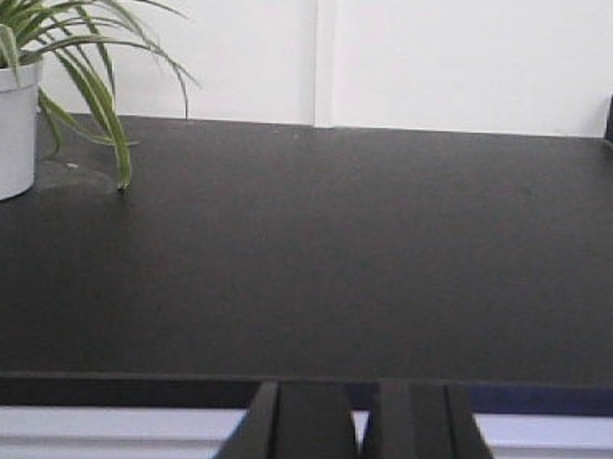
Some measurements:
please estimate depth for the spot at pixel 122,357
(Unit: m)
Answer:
Somewhere near 0.502 m.
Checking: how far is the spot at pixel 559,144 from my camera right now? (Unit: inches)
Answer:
Somewhere near 43.0 in.
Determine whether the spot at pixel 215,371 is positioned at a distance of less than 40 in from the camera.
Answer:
Yes.
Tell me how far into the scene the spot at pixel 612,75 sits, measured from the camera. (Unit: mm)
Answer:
Maybe 1136 mm.
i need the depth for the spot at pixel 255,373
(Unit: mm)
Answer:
Depth: 485 mm.
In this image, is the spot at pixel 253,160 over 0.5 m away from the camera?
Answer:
Yes.
